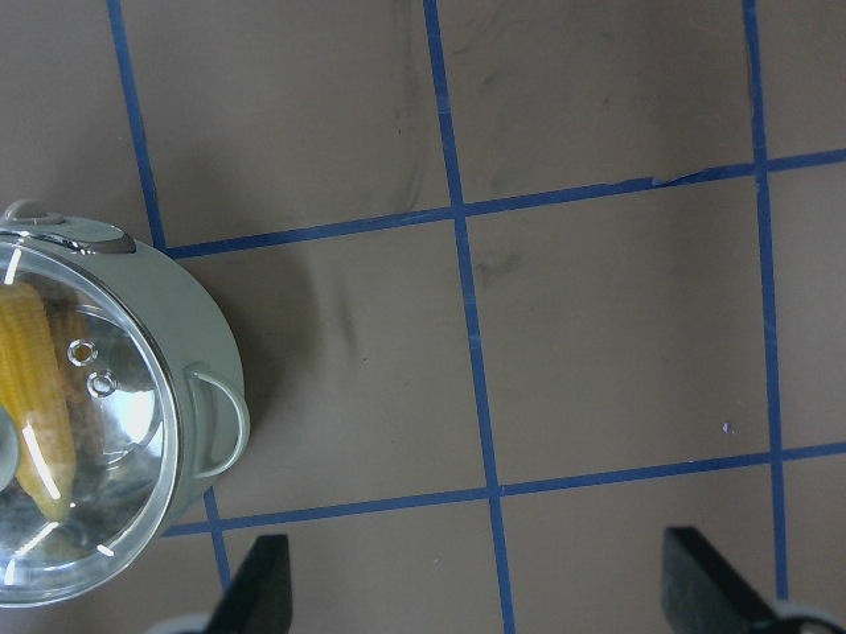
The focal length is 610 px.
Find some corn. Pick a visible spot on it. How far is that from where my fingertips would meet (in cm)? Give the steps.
Where the fingertips would meet: pixel (472, 542), depth ≈ 16.0 cm
Corn: pixel (31, 379), depth ≈ 42.8 cm
Forward = object depth - fingertip depth = 42.8 - 16.0 = 26.8 cm
Right of the fingertips ≈ -29.2 cm
Down from the fingertips ≈ -1.3 cm
Distance = √(forward² + right² + down²) = √(26.8² + (-29.2)² + (-1.3)²) = 39.7 cm
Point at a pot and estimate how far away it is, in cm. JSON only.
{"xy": [124, 416], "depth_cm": 47.0}
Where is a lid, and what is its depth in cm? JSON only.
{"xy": [89, 452], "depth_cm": 46.0}
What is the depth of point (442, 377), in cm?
50.9
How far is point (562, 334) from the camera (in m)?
0.501
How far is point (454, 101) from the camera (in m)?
0.475
